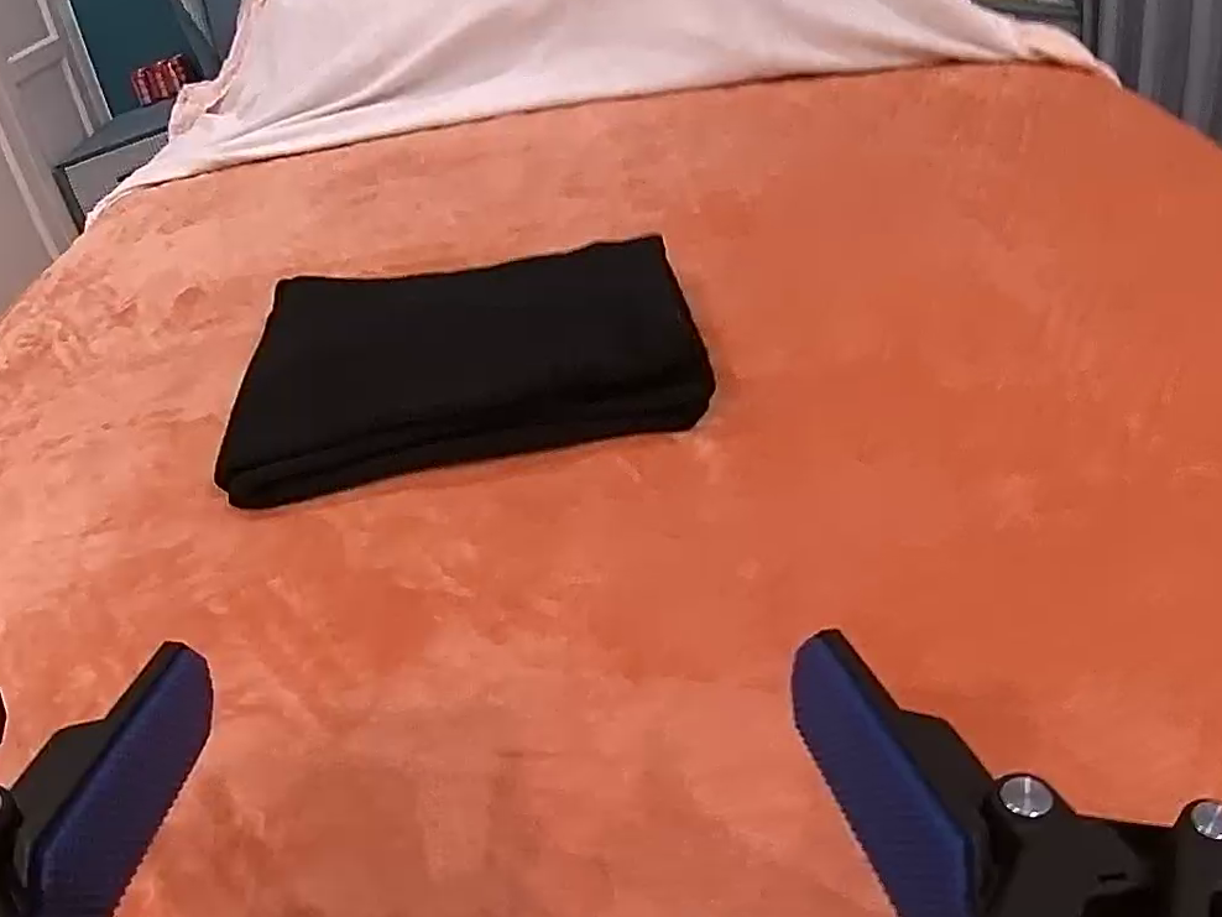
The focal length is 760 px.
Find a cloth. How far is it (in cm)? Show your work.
Position in the image: (424, 371)
Edge pixels: (236, 401), (692, 315)
Apparent span = sqrt((692 - 236)^2 + (401 - 315)^2) = 464 px
Actual span ≈ 32.3 cm
Depth = focal length * actual span / apparent span = 760 * 32.3 / 464 = 52.9 cm
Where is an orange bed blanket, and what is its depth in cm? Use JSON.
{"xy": [506, 912], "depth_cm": 25.9}
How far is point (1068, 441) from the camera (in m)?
0.375
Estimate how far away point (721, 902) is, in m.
0.244
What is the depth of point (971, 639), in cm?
30.1
